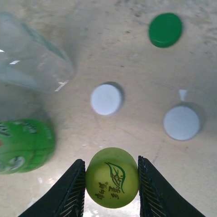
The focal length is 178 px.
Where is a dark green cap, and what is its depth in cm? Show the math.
Location: (165, 30)
Endpoints: (165, 12), (165, 47)
Apparent size = 47 − 12 = 35 px
Actual size ≈ 4.1 cm
Distance = focal length × actual size / apparent size = 178 × 4.1 / 35 = 20.9 cm
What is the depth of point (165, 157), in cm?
20.2
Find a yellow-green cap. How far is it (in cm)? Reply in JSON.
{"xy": [112, 177], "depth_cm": 9.0}
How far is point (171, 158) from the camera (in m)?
0.200
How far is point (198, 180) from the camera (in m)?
0.190
